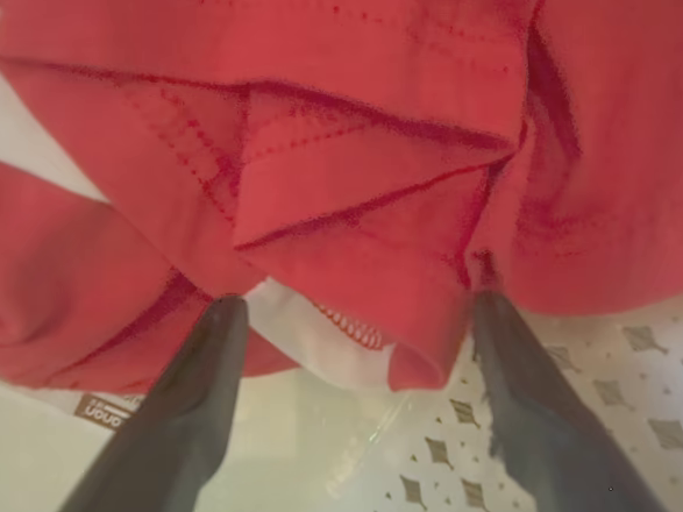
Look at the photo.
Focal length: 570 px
Can you tell me whether the surface at (445, 140) or the surface at (251, 361) is closer to the camera?
surface at (445, 140)

closer to camera: the surface at (485, 308) or the surface at (413, 406)?
surface at (485, 308)

Find the distance between the surface at (569, 497) and the surface at (251, 361). (Unit: inches) Roughly is fine.
3

Please tell me the depth of the surface at (83, 250) as seen from the camera. (Unit: inches) Roughly is fine.
4

Which is at less depth: the surface at (569, 497) or the surface at (491, 224)?
surface at (569, 497)

